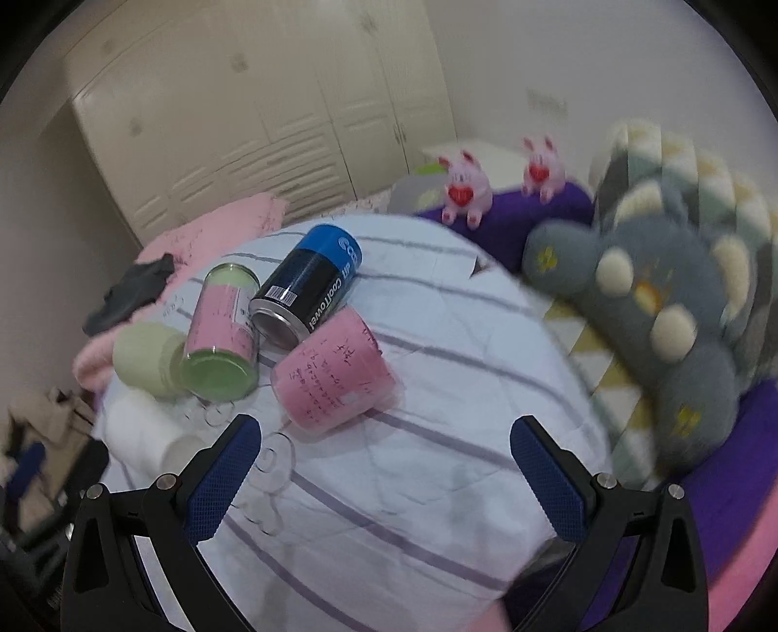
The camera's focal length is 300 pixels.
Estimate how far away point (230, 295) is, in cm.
24.4
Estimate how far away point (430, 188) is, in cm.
103.4
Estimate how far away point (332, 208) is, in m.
1.84
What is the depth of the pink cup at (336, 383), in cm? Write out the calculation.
Real size ≈ 5.3 cm
Edge pixels: (306, 339), (357, 414)
Size in pixels = sqrt((357 - 306)^2 + (414 - 339)^2) = 91 px
Distance = focal length * real size / size in pixels = 300 * 5.3 / 91 = 17.5 cm
